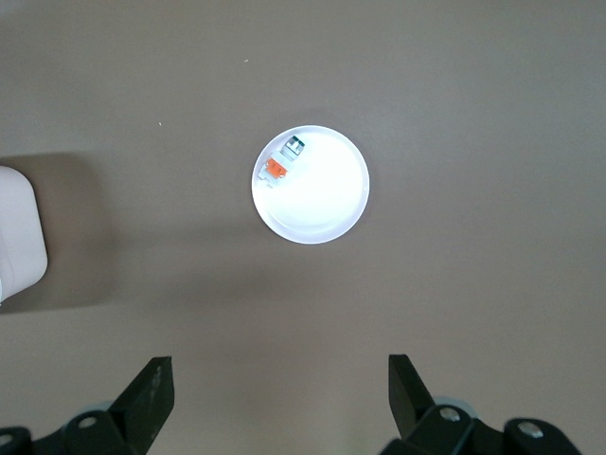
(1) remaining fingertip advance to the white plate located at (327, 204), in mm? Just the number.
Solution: 438
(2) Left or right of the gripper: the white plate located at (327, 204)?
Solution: right
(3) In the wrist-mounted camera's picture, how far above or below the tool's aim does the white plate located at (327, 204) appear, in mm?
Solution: up by 49
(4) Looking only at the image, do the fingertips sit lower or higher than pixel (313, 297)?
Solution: lower
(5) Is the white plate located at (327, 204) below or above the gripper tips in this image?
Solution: above
